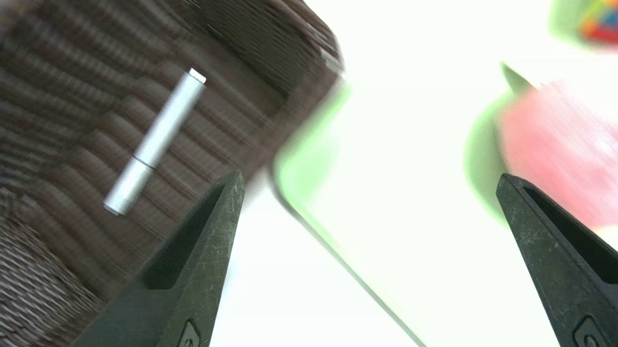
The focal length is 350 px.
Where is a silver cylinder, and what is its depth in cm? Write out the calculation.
Position in the image: (155, 141)
Edges: (111, 213), (199, 73)
Span in the image = sqrt((199 - 111)^2 + (213 - 73)^2) = 165 px
Physical span: about 14.3 cm
Depth = focal length * physical span / span in the image = 350 * 14.3 / 165 = 30.3 cm
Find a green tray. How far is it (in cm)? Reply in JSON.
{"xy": [309, 145], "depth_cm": 30.0}
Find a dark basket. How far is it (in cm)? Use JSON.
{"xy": [65, 160], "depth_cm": 30.2}
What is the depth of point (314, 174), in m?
0.296
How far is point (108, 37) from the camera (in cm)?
27.1
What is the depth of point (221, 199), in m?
0.102
